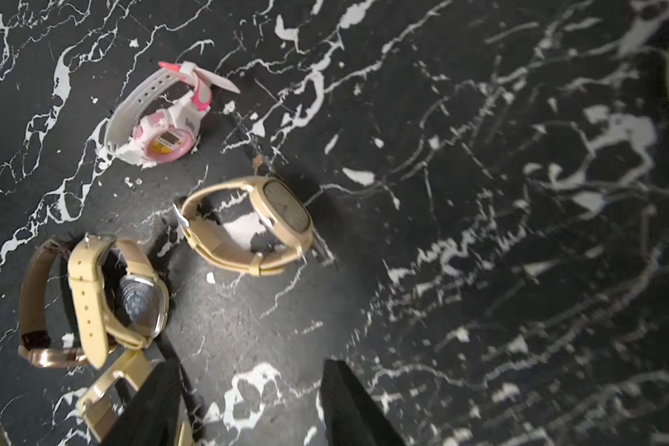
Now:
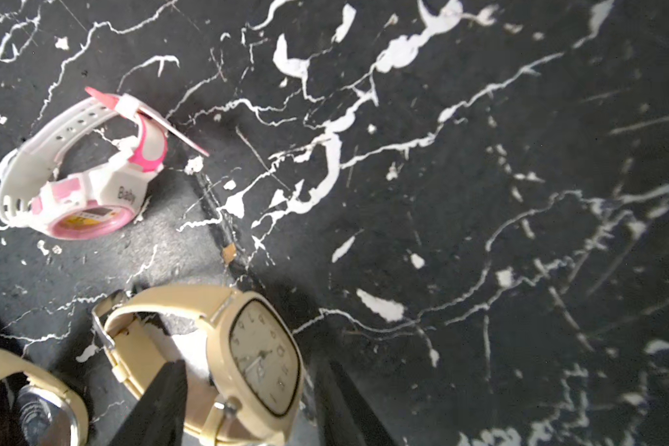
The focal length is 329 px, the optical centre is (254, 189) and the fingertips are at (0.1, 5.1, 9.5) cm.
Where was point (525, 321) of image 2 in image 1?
[450, 168]
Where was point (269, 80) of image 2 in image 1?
[273, 45]
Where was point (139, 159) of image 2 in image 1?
[196, 100]
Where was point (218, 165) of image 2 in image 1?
[244, 105]
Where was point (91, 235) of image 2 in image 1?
[166, 160]
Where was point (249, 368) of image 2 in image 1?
[278, 208]
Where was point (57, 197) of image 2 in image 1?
[151, 123]
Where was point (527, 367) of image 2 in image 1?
[455, 197]
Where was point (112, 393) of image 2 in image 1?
[183, 274]
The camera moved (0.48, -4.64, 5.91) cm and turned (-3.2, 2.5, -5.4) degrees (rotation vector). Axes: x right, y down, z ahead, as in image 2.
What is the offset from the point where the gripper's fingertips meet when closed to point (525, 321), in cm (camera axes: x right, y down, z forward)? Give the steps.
In image 1: (450, 168)
Lens distortion: small
Without the rotation = (450, 168) rotated by (3.2, -2.5, 5.4) degrees = (434, 168)
Parallax in y = 168 - 321 = -153 px
Pixels from centre = 168 - 189 = -21 px
Depth = (focal length * move down - pixels from centre * move ahead) / parallax = (329 * (-4.64) - (-21) * 5.91) / (-153) = (-1526.56 - (-124.11)) / (-153) = -1402.45 / (-153) = 9.2 cm
Right of the camera: about 7.7 cm
Down from the camera: about 3.5 cm
From the fingertips = (right, down, depth) - fingertips = (7.7, 3.5, 9.2) - (0.1, 5.1, 9.5) = (7.6, -1.6, -0.3) cm
If I closed now, would that point be between the fingertips? no
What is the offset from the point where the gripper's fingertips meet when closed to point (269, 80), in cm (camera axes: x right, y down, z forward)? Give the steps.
In image 1: (273, 45)
Lens distortion: small, but non-square pixels can throw off triangulation
Estimated depth: about 11.4 cm
Right of the camera: about 0.5 cm
Down from the camera: about -3.5 cm
From the fingertips = (right, down, depth) - fingertips = (0.5, -3.5, 11.4) - (0.1, 5.1, 9.5) = (0.4, -8.6, 1.9) cm
If I closed now, would that point be between the fingertips? no
